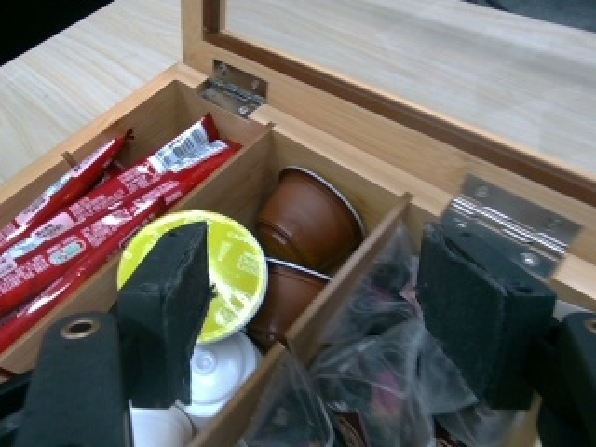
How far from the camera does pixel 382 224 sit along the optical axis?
14.6 cm

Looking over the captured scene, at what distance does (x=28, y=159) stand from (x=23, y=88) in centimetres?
10.1

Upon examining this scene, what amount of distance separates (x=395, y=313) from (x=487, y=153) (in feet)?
0.208

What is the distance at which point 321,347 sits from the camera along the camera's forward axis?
0.469 feet

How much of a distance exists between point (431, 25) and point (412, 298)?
0.938ft

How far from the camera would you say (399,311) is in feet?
0.477

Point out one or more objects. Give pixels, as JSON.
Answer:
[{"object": "yellow-lidded capsule", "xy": [216, 270]}]

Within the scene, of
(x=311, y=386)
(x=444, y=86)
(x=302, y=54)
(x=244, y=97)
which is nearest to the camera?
(x=311, y=386)

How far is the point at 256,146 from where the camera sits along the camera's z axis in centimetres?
17.8

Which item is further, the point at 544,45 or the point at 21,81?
the point at 21,81

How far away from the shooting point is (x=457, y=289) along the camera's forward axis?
78mm

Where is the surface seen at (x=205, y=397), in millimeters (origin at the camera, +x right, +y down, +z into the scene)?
(-34, 63, 146)

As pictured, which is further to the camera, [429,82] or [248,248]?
[429,82]

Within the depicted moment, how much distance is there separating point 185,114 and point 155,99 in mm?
20

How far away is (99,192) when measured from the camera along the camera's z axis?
0.175 meters

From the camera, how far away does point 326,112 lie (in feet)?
0.567

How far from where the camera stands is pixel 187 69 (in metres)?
0.213

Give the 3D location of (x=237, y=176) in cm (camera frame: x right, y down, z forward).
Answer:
(-2.7, -2.1, 17.8)
